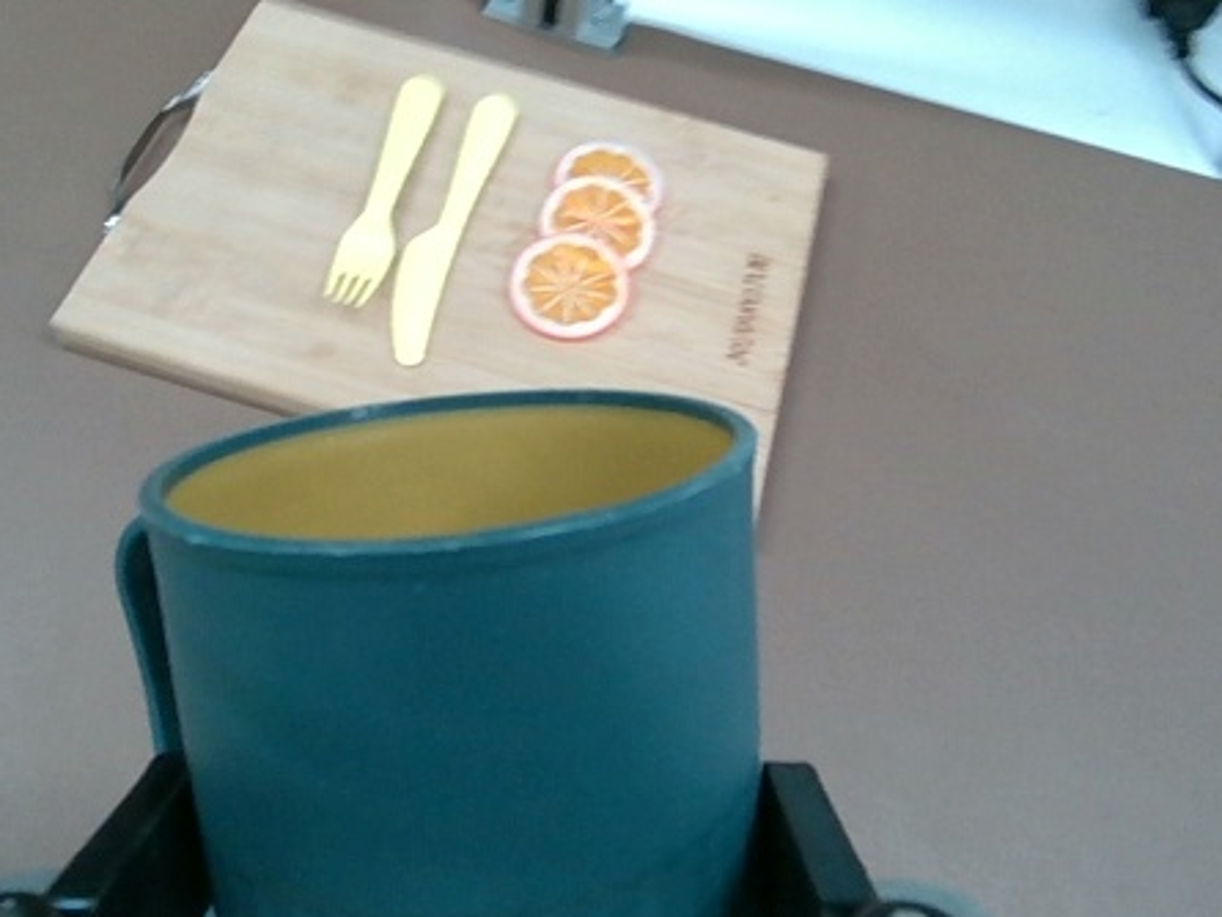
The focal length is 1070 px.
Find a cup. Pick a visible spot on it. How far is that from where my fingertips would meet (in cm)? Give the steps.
Where the fingertips would meet: at (485, 834), depth ≈ 16.4 cm
Cup: at (443, 627), depth ≈ 10.3 cm
Ahead = object depth - fingertip depth = 10.3 - 16.4 = -6.1 cm
Right of the fingertips ≈ 0.0 cm
Down from the fingertips ≈ -4.3 cm
Total distance = √(ahead² + right² + down²) = √((-6.1)² + 0.0² + (-4.3)²) = 7.5 cm
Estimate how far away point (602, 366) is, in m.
0.493
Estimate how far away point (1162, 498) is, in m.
0.508
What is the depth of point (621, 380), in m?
0.491
